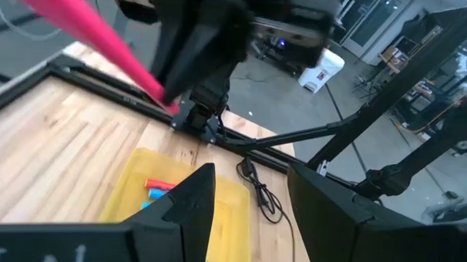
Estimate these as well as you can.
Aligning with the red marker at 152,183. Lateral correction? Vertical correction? 16.8 cm left; 21.2 cm down.
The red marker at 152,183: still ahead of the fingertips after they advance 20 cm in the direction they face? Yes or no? Yes.
